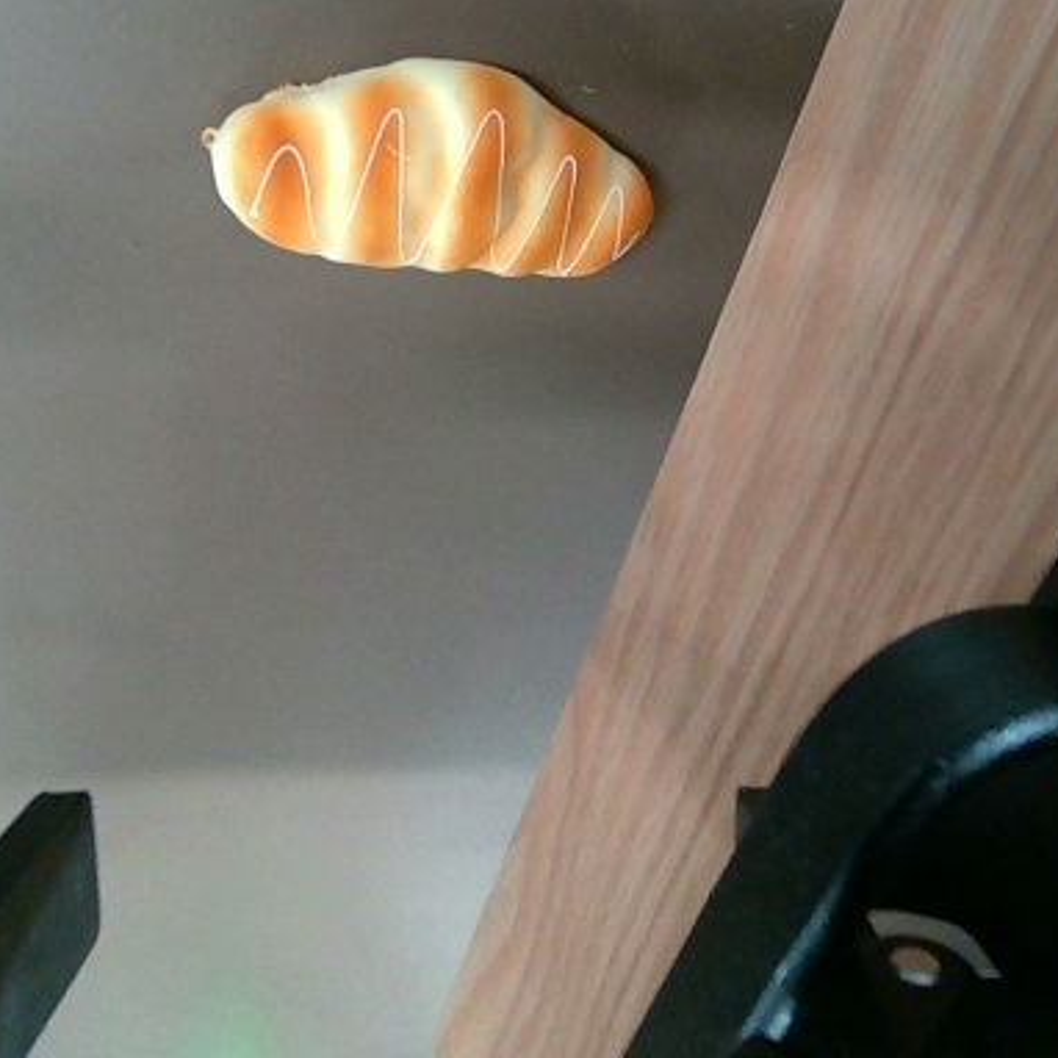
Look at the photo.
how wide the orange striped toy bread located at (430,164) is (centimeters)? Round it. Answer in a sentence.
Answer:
To grasp the orange striped toy bread located at (430,164), the gripper must open about 6 cm.
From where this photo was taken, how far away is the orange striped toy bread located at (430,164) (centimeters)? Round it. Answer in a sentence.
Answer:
In camera coordinates, the orange striped toy bread located at (430,164) has a depth of 30 cm.
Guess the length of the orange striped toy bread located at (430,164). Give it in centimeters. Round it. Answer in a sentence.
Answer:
Judging from the image, the orange striped toy bread located at (430,164) is about 13 cm long.
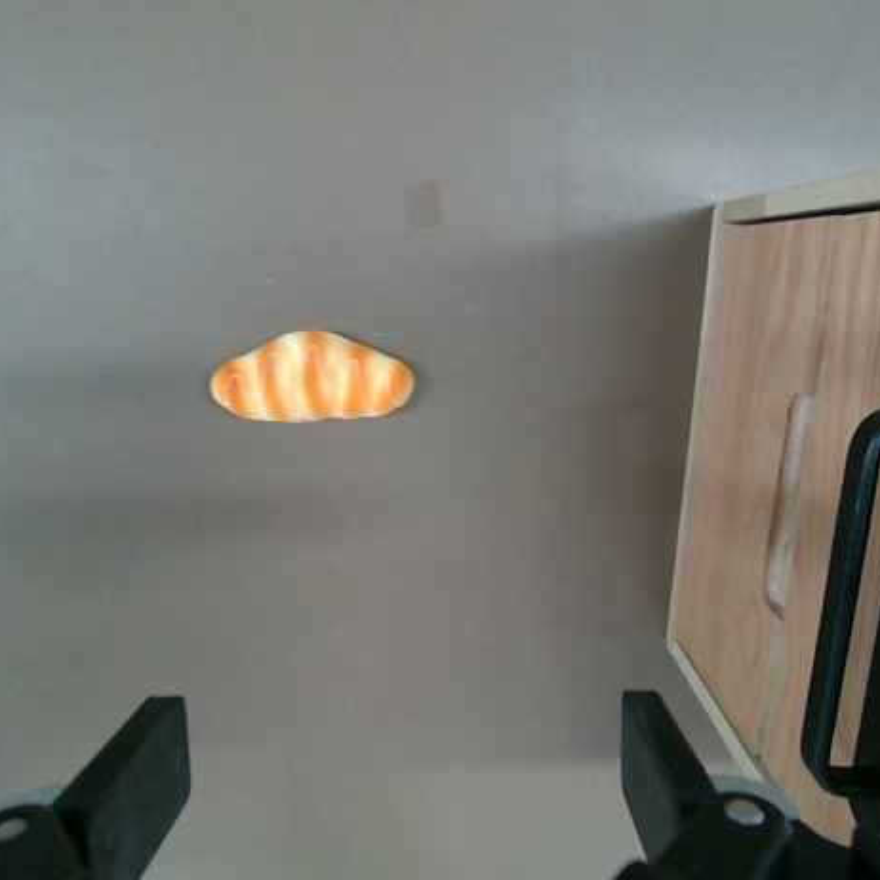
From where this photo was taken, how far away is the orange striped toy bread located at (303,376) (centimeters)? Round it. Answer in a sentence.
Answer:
In camera coordinates, the orange striped toy bread located at (303,376) has a depth of 49 cm.
